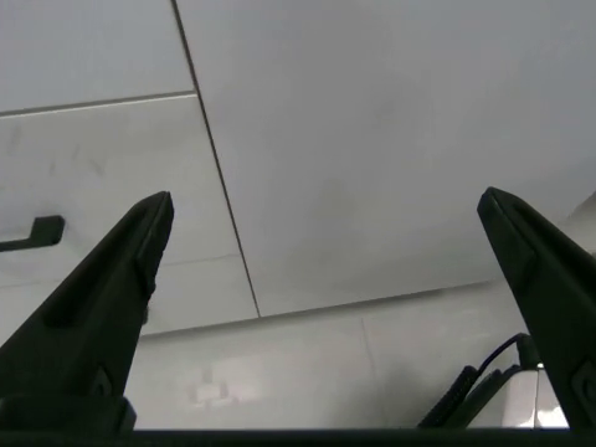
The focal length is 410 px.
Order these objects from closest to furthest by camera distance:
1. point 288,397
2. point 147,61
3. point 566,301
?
1. point 566,301
2. point 147,61
3. point 288,397

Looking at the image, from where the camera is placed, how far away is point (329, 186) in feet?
1.266

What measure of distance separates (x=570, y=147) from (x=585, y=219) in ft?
1.318

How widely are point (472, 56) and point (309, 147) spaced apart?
13.7 centimetres

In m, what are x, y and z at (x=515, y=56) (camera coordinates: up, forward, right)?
(0.122, 0.295, 0.159)

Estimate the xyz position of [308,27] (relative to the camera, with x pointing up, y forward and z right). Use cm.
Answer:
(12.1, 25.3, 0.6)

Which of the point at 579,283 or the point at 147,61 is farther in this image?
the point at 147,61

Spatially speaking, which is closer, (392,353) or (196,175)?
(196,175)

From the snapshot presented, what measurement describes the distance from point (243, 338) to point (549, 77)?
0.592 m

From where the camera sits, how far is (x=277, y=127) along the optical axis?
12.43 inches

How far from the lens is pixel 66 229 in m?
0.377

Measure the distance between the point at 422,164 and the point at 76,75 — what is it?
28.6cm

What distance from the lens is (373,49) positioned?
0.894 feet

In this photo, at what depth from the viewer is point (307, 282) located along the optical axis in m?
0.543

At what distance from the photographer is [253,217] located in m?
0.406

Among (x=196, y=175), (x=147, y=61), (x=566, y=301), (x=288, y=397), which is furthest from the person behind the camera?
(x=288, y=397)

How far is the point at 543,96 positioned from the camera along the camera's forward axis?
0.332 meters

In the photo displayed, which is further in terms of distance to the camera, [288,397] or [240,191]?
[288,397]

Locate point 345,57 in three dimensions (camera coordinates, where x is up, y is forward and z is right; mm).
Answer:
(111, 275, 32)

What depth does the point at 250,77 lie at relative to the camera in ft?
0.905

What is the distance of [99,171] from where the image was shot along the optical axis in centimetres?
32.6

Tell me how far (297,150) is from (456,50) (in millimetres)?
139

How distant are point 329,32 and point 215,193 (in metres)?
0.172
